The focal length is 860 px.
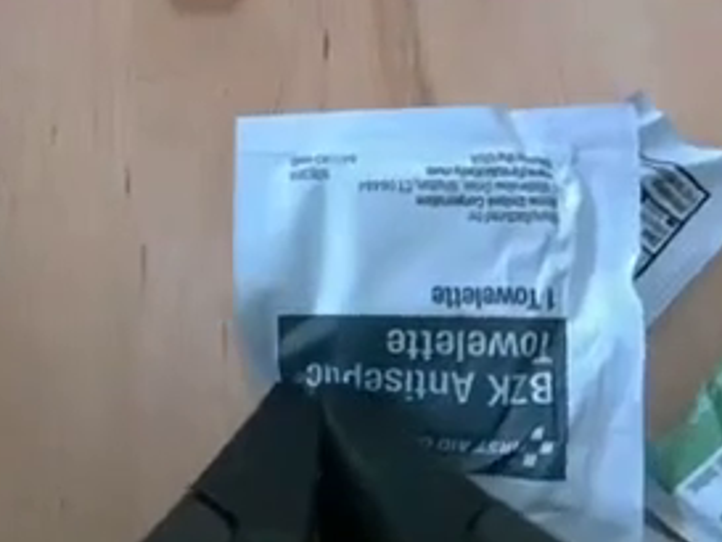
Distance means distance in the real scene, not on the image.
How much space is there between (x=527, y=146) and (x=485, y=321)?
2.2 cm

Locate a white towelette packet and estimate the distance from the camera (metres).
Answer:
(445,315), 0.106 metres

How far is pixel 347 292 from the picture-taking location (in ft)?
0.350

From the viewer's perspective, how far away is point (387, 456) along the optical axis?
8.6cm

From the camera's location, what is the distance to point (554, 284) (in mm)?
107

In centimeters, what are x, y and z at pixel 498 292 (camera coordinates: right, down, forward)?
(1.6, 0.3, 10.6)

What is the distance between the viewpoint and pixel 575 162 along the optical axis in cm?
10.9

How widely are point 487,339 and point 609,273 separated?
1.6cm

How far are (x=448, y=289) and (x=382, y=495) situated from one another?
35 mm

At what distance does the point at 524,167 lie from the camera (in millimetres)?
109

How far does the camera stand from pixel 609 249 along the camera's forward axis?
108mm

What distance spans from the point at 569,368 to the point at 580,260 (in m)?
0.013

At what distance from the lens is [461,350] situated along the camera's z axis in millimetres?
105

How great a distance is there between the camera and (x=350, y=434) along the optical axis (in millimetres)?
91

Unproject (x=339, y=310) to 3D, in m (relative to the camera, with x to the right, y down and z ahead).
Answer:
(-0.003, 0.005, 0.106)
